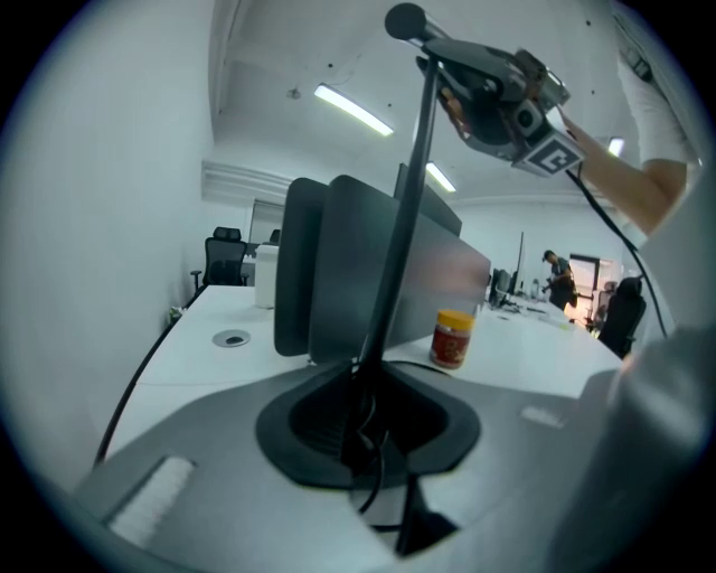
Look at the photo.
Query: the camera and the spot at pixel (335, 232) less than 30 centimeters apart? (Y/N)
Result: Y
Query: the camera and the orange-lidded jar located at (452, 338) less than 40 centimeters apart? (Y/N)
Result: Y
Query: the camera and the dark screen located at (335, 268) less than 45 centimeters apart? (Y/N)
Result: Y
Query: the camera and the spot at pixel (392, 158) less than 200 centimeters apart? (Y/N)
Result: N
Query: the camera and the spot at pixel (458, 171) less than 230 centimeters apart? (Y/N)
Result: N
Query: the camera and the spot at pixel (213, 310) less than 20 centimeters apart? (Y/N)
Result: N
